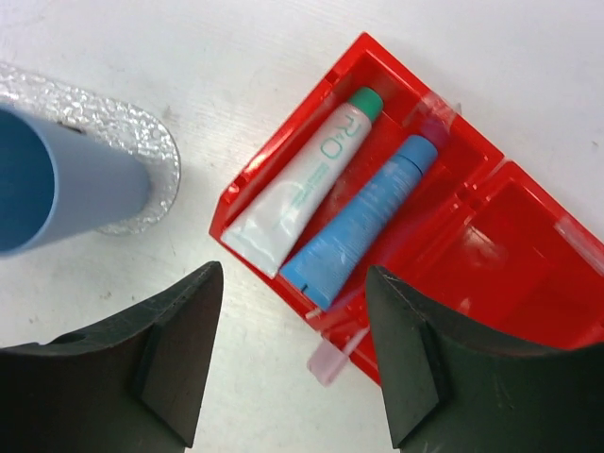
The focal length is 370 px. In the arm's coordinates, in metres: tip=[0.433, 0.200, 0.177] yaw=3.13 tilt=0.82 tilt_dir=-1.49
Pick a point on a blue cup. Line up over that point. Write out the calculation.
Blue cup: at (68, 184)
Where the gripper would land: (311, 241)
Gap right in the image ≈ -0.134 m
Gap up in the image ≈ 0.037 m
Image right, in the arm's axes = (cos(yaw), sin(yaw)) = (cos(3.13), sin(3.13)) = (-1.000, 0.012)
Image up, in the arm's axes = (-sin(yaw), cos(yaw)) = (-0.012, -1.000)
Move = gap right * image right + gap up * image up = -0.134 * (-1.000, 0.012) + 0.037 * (-0.012, -1.000) = (0.134, -0.039) m
Goal = tip + move = (0.433, 0.200) + (0.134, -0.039) = (0.567, 0.161) m
Distance to move = sqrt(0.134^2 + (-0.039)^2) = 0.140 m
Already lined up (within 0.02 m)? 0.140 >= 0.02, so no
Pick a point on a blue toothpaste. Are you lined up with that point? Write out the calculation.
Blue toothpaste: at (319, 269)
Where the gripper would land: (311, 241)
Gap right in the image ≈ 0.006 m
Gap up in the image ≈ -0.021 m
Image right, in the arm's axes = (cos(yaw), sin(yaw)) = (cos(3.13), sin(3.13)) = (-1.000, 0.012)
Image up, in the arm's axes = (-sin(yaw), cos(yaw)) = (-0.012, -1.000)
Move = gap right * image right + gap up * image up = 0.006 * (-1.000, 0.012) + (-0.021) * (-0.012, -1.000) = (-0.006, 0.021) m
Goal = tip + move = (0.433, 0.200) + (-0.006, 0.021) = (0.427, 0.221) m
Distance to move = sqrt((-0.006)^2 + 0.021^2) = 0.022 m
Lined up (within 0.02 m)? 0.022 >= 0.02, so no
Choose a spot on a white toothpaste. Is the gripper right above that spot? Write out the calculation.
White toothpaste: at (265, 231)
Where the gripper would land: (311, 241)
Gap right in the image ≈ -0.034 m
Gap up in the image ≈ 0.007 m
Image right, in the arm's axes = (cos(yaw), sin(yaw)) = (cos(3.13), sin(3.13)) = (-1.000, 0.012)
Image up, in the arm's axes = (-sin(yaw), cos(yaw)) = (-0.012, -1.000)
Move = gap right * image right + gap up * image up = -0.034 * (-1.000, 0.012) + 0.007 * (-0.012, -1.000) = (0.034, -0.007) m
Goal = tip + move = (0.433, 0.200) + (0.034, -0.007) = (0.467, 0.193) m
Distance to move = sqrt(0.034^2 + (-0.007)^2) = 0.035 m
Lined up (within 0.02 m)? 0.035 >= 0.02, so no
